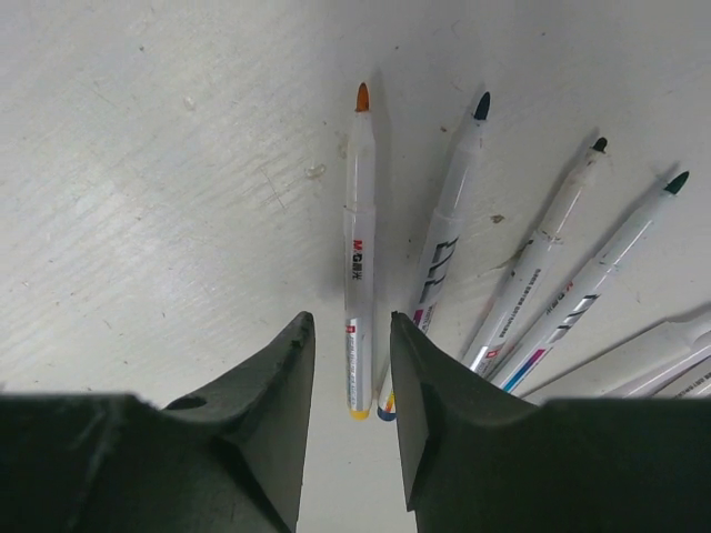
point (x=302, y=423)/point (x=64, y=385) farther from lens = Point (x=64, y=385).
point (x=550, y=317) camera depth = 6.1 in.
estimated 3D distance, point (x=64, y=385) to point (x=59, y=50) = 5.8 in.
point (x=59, y=50) camera distance = 4.6 in.
